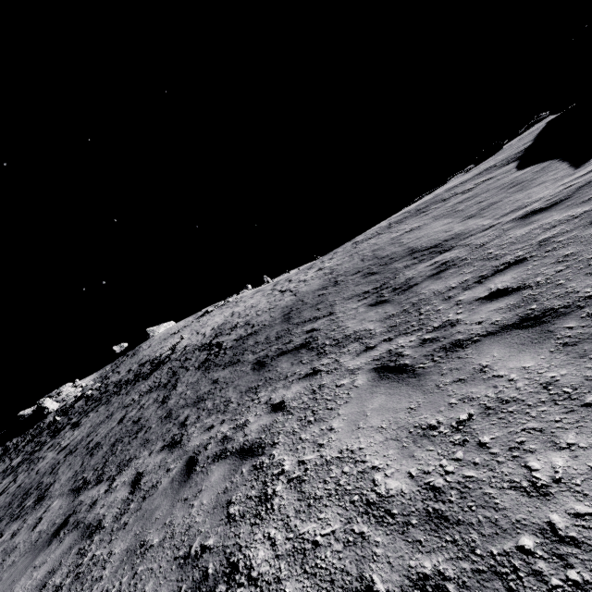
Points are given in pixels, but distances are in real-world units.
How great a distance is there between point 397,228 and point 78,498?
19.7 metres

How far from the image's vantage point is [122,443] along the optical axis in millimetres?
10398

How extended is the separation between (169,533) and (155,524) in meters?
0.64

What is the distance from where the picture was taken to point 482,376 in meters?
2.95

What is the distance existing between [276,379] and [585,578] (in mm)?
6364

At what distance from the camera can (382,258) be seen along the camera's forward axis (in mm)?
13344

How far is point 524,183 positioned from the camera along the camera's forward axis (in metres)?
10.4

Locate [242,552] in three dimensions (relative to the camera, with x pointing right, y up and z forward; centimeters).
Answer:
(-48, -232, 268)

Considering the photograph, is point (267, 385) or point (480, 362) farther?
point (267, 385)

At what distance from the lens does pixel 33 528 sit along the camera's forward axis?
787cm

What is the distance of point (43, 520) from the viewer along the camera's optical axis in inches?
315

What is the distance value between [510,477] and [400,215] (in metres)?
26.1

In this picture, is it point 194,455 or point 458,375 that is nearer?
point 458,375

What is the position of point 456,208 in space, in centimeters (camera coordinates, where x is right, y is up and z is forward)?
(782, 426, 1443)

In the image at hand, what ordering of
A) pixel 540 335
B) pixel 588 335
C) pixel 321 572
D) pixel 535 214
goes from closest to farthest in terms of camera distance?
1. pixel 321 572
2. pixel 588 335
3. pixel 540 335
4. pixel 535 214

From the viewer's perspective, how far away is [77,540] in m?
5.61

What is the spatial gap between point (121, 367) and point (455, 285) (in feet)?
136

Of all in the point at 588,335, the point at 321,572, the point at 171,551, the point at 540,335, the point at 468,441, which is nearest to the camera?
the point at 321,572

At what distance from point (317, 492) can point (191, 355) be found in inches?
679

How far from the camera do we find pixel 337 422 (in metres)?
3.81

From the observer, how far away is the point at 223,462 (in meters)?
4.67

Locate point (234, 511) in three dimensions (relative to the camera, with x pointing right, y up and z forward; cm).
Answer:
(-69, -241, 332)

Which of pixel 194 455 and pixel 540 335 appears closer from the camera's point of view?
pixel 540 335
